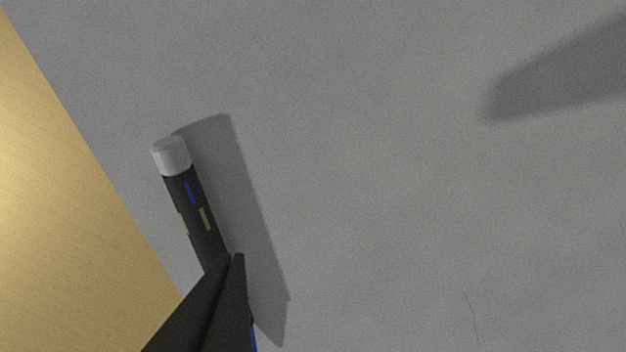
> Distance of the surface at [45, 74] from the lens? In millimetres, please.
about 127 millimetres
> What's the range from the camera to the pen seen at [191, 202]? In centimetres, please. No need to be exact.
about 14 centimetres
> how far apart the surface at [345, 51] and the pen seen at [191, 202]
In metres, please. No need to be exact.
about 0.06 metres
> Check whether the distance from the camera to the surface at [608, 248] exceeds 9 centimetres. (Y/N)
Y
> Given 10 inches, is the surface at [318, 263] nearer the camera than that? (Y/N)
Y
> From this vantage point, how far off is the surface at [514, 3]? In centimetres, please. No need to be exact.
about 12 centimetres
